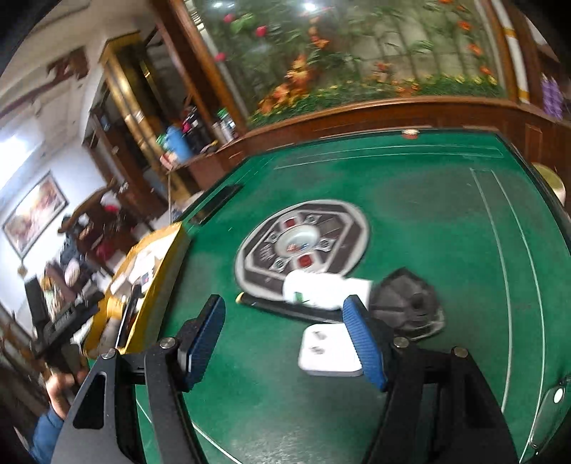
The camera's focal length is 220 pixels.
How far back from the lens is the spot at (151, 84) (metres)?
Approximately 1.542 metres.
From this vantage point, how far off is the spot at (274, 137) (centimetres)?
It's 133.6 centimetres away.
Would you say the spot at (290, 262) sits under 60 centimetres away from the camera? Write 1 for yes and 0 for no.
1
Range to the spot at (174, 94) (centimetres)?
Roughly 175.6 centimetres from the viewpoint.
